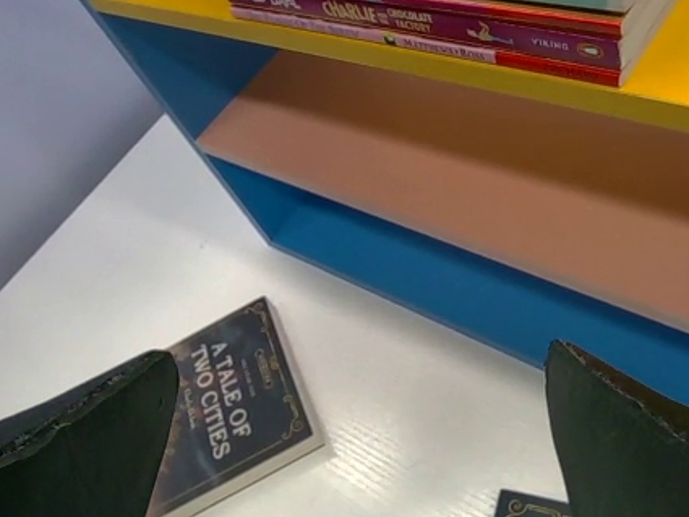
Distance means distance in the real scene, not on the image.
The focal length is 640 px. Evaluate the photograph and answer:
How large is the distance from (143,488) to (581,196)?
28.4cm

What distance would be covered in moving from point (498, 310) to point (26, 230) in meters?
0.563

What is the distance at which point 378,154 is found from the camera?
16.43 inches

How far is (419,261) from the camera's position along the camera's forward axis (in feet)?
1.727

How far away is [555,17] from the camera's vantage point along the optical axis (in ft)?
0.657

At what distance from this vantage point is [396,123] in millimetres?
428

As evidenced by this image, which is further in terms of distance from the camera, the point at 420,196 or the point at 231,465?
the point at 231,465

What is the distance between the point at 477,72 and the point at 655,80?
0.213ft

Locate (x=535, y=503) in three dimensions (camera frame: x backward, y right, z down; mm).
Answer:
(-378, 117, 149)

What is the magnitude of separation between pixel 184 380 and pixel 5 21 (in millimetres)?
428

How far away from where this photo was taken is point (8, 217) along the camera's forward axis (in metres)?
0.737

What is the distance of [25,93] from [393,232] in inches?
17.49

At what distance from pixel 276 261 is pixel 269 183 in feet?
0.238

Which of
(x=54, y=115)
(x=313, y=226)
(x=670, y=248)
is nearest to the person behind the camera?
(x=670, y=248)

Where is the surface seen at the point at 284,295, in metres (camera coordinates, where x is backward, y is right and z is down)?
(-0.566, -0.052, 0.033)

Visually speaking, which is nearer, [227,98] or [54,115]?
[227,98]

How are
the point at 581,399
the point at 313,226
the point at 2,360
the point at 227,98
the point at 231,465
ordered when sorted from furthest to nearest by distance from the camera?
the point at 2,360 > the point at 313,226 > the point at 227,98 > the point at 231,465 > the point at 581,399

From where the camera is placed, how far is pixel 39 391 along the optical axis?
0.603 m

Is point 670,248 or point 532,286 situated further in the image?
point 532,286

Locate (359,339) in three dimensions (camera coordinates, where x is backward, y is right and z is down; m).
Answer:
(-0.514, 0.012, 0.065)

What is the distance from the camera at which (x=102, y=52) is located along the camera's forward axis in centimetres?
75.9

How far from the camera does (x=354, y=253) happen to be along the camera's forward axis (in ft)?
1.828

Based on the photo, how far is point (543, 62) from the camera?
218 millimetres
